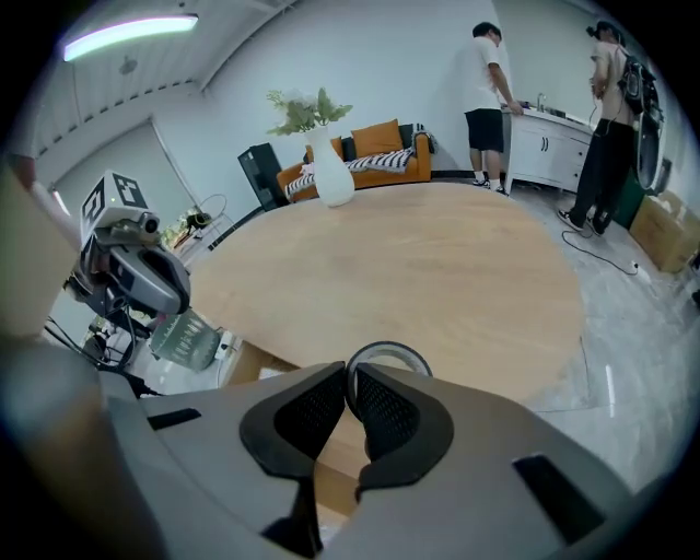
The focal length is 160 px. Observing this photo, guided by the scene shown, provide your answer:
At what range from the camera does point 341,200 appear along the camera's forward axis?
0.410 metres

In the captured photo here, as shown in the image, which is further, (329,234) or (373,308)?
(329,234)

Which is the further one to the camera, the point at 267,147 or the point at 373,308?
the point at 267,147

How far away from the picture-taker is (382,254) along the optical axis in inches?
9.25

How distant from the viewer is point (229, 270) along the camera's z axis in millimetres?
366

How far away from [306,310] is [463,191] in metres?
0.418

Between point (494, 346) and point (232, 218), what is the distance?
11.585ft

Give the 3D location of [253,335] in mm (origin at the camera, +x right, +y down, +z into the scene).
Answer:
(-133, 69, 197)

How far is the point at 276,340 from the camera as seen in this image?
0.182 metres

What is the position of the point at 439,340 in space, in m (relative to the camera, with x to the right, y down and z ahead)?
(0.078, 0.050, 0.133)

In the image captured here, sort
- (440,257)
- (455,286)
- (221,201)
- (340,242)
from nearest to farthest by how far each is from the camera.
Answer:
(455,286), (440,257), (340,242), (221,201)

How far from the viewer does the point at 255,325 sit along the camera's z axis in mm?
208

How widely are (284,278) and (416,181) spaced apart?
4.959 feet

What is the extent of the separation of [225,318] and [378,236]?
0.296 m

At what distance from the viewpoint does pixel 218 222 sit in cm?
225.7

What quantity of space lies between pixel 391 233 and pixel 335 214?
183mm

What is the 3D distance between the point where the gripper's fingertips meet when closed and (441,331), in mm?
95

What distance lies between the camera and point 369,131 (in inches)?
54.45

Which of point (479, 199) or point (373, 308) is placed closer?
point (373, 308)

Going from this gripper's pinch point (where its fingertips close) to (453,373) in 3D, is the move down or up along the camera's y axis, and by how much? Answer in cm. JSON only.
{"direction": "down", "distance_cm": 1.9}

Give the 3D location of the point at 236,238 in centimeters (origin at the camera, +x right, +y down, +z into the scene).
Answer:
(-43.7, -17.2, 54.1)

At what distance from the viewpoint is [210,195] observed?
204.4 cm

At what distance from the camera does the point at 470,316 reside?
0.450 feet

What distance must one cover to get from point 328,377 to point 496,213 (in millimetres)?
360

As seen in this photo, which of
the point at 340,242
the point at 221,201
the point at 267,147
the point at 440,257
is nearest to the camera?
the point at 440,257

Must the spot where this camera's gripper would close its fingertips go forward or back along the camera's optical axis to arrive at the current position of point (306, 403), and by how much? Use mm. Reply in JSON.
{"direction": "back", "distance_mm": 32}

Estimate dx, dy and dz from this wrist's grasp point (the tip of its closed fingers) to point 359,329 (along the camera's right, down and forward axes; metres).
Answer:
(0.015, -0.007, 0.058)
